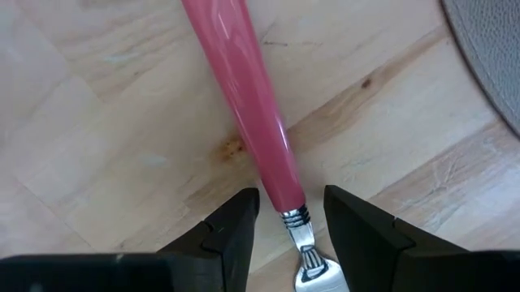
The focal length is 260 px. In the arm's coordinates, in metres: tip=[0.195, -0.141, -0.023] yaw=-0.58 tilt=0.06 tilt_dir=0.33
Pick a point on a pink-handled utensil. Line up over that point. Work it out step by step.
Pink-handled utensil: at (243, 96)
Spot straight below the gripper: (286, 194)
Error right in the image ~ -0.017 m
Error up in the image ~ 0.042 m
Image right, in the arm's axes = (cos(yaw), sin(yaw)) = (cos(-0.58), sin(-0.58)) = (0.836, -0.548)
Image up, in the arm's axes = (-sin(yaw), cos(yaw)) = (0.548, 0.836)
Move = error right * image right + error up * image up = -0.017 * (0.836, -0.548) + 0.042 * (0.548, 0.836) = (0.009, 0.044) m
Target = tip + move = (0.195, -0.141) + (0.009, 0.044) = (0.204, -0.097) m
Length of the move = sqrt(0.009**2 + 0.044**2) = 0.045 m
Lined up before moving (within 0.02 m)? 0.045 >= 0.02, so no
